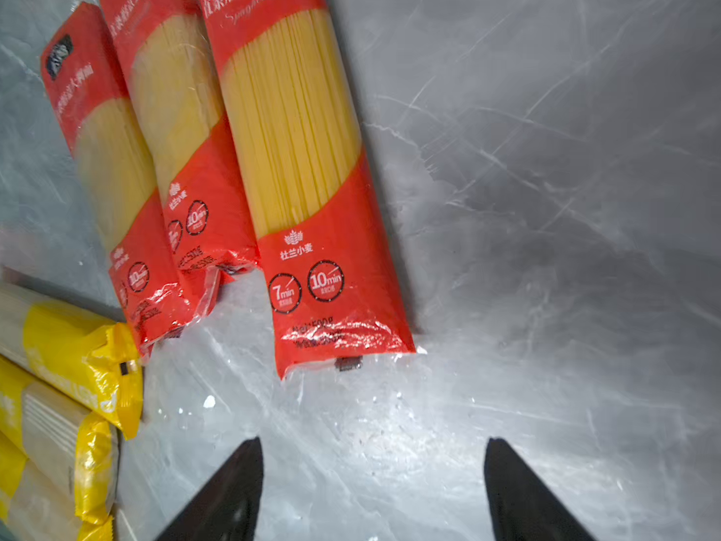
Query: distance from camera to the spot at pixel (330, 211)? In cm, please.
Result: 17.8cm.
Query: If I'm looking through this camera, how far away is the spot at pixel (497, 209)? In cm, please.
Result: 16.2cm.
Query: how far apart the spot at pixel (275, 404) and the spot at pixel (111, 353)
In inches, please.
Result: 6.2in.
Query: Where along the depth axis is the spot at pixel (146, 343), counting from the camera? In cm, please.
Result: 26.5cm.
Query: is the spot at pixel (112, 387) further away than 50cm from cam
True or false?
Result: False.
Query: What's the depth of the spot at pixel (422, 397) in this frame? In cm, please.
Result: 18.1cm.
